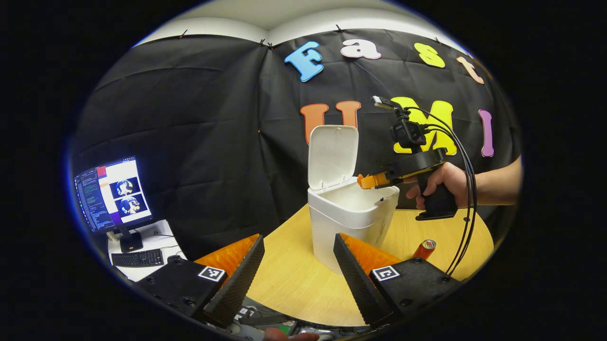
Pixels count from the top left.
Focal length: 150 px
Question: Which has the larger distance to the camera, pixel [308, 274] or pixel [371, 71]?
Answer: pixel [371, 71]

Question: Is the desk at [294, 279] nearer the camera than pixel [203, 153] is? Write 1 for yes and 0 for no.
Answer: 1

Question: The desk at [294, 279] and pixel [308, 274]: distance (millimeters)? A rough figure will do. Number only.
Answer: 49

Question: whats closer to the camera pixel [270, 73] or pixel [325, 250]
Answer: pixel [325, 250]

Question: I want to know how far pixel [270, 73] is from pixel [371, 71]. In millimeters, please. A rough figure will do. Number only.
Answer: 596

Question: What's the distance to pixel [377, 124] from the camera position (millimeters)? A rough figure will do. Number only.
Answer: 606

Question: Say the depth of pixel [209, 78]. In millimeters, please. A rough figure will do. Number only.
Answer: 547

